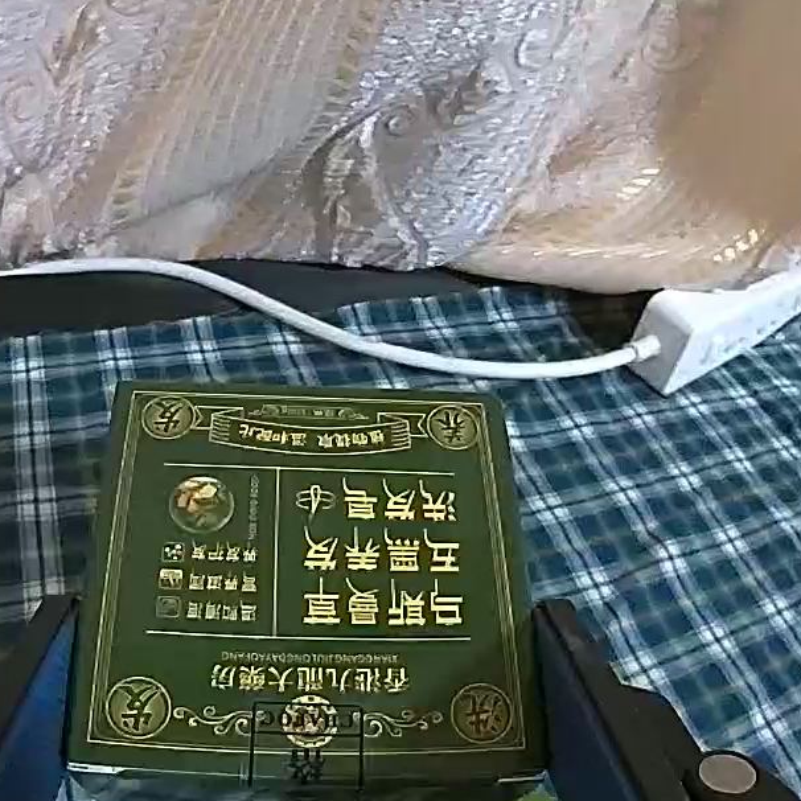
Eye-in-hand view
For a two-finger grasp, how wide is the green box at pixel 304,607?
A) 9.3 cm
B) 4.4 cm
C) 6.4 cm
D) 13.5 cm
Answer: C
